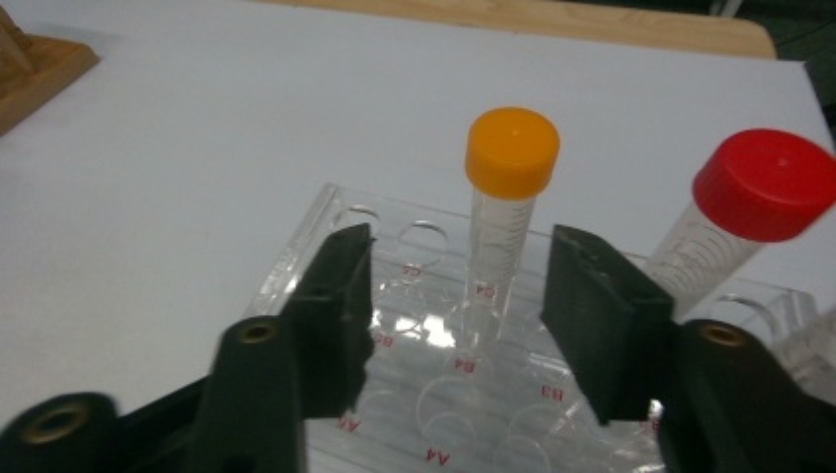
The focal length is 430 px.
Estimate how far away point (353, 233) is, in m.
0.098
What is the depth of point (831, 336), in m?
0.078
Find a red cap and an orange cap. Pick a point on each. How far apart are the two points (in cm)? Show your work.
Red cap: pixel (764, 182), depth ~ 7.7 cm
Orange cap: pixel (515, 138), depth ~ 9.6 cm
Gap in the image plane ~ 4.2 cm
Depth gap = 9.6 - 7.7 = 1.9 cm
Straight-line distance = sqrt(gap in the image plane**2 + depth gap**2) = sqrt(4.2**2 + 1.9**2) = 4.6 cm
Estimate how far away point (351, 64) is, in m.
0.329
